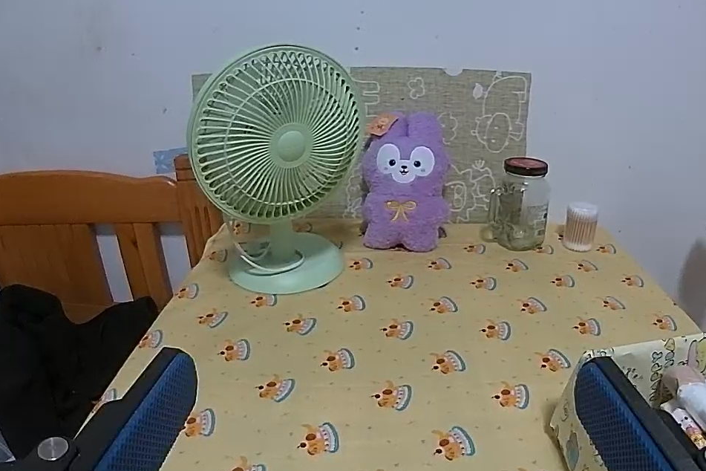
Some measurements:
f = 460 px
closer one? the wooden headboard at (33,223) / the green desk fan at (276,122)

The green desk fan.

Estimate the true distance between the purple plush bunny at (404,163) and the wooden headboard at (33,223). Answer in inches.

That's roughly 31.8 in.

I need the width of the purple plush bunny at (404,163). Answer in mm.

I'd estimate 120 mm.

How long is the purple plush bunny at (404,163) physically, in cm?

I'd guess 21.4 cm.

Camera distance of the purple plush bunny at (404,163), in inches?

That's 28.1 in.

